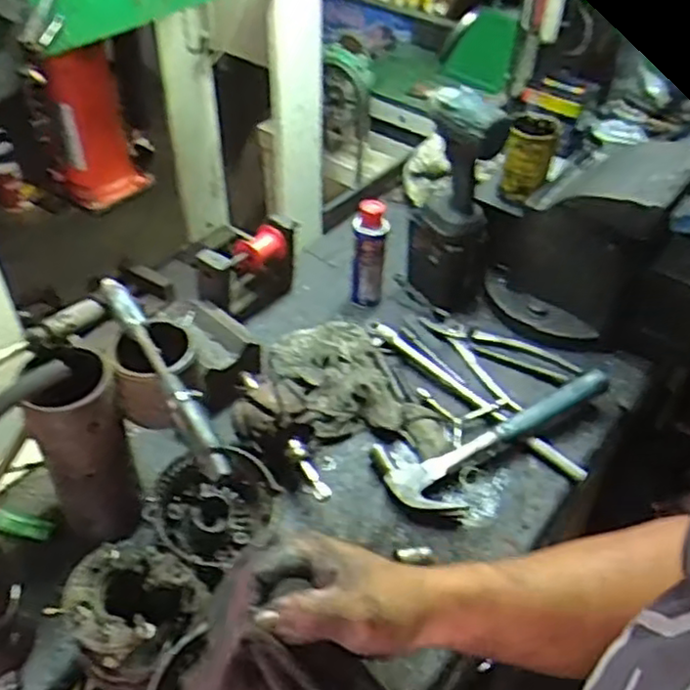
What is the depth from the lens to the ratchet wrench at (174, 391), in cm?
69.1
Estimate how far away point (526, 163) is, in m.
1.005
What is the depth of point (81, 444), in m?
0.710
